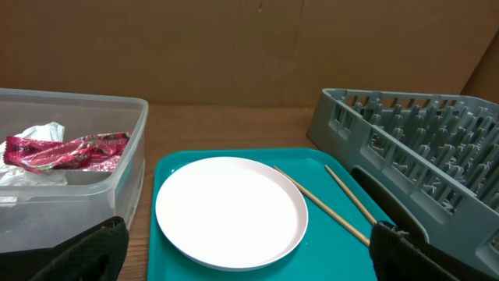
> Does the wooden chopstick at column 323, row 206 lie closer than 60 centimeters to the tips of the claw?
yes
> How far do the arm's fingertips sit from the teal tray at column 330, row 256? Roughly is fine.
I'd put it at 24 centimeters.
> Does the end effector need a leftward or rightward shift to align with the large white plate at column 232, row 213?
That's left.
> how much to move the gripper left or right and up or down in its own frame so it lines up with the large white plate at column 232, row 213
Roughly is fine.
Shift 2 centimeters to the left and 15 centimeters down.
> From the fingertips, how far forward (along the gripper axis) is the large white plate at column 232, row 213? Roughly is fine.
Estimated 18 centimeters.
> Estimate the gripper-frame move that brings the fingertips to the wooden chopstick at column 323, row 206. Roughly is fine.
Measured from the fingertips in the end effector's frame, the wooden chopstick at column 323, row 206 lies 10 centimeters to the right, 17 centimeters down and 21 centimeters forward.
